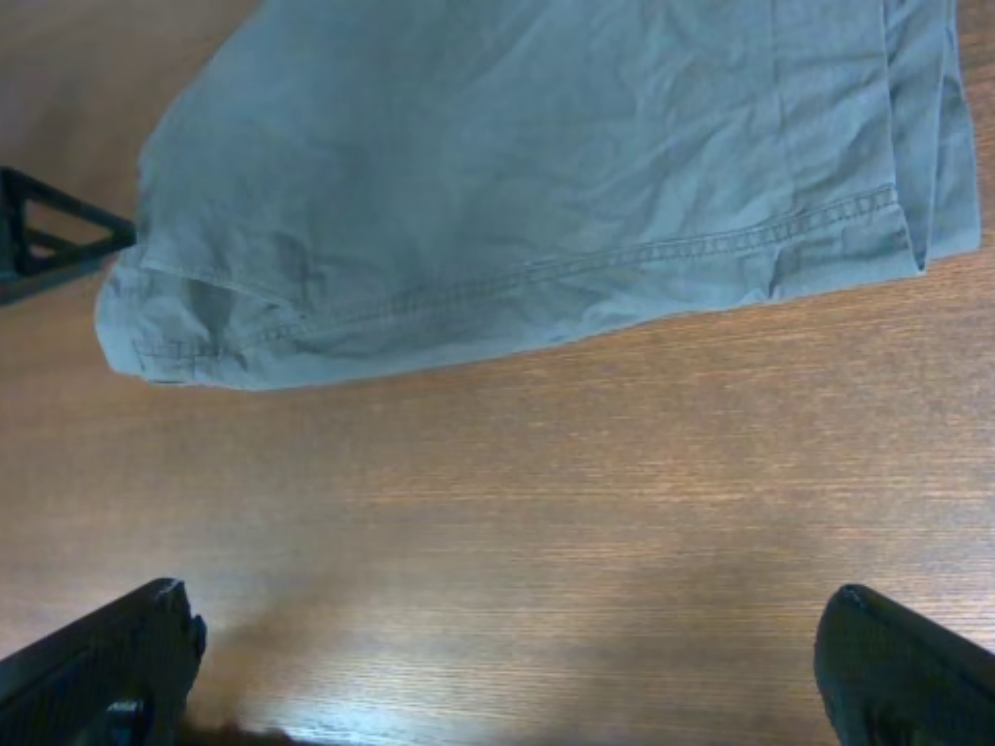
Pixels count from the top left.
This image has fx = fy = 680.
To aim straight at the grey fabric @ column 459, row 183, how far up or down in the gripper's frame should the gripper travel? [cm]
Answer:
Up 0.5 cm.
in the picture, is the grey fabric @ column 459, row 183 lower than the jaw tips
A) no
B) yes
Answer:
A
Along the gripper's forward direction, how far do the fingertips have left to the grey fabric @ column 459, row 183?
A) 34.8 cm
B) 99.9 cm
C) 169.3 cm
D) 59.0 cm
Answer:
A
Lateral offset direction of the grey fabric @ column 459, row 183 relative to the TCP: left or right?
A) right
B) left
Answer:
B
